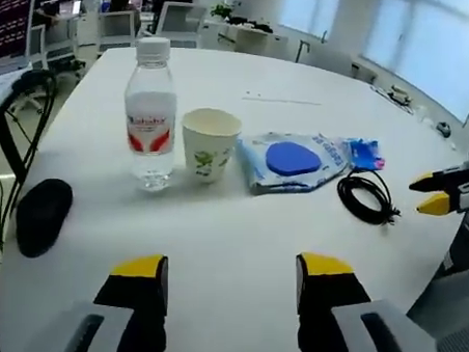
[INFO] depth reading for the blue tissue pack (inches): 17
[INFO] the paper cup maximum length (inches): 4
